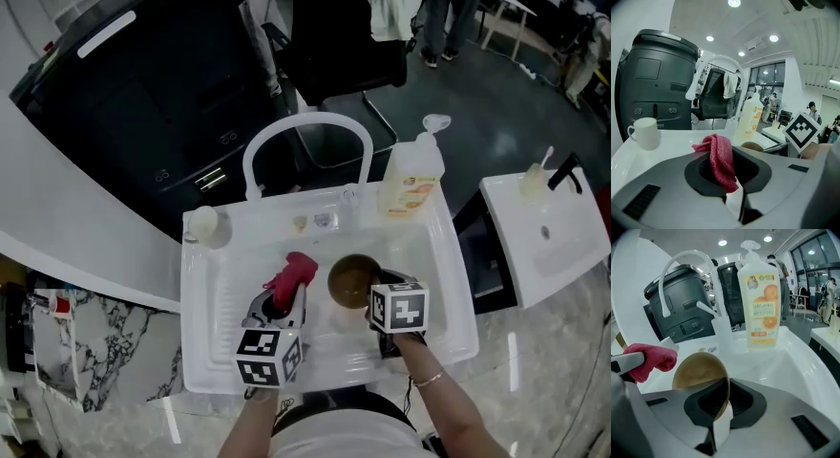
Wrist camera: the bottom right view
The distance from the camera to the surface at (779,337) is 0.204 m.
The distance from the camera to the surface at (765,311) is 0.139 m.
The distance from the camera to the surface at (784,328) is 0.226 m.
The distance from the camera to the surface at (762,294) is 0.120 m.
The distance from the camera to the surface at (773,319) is 0.142 m.
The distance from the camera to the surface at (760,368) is 0.219 m.
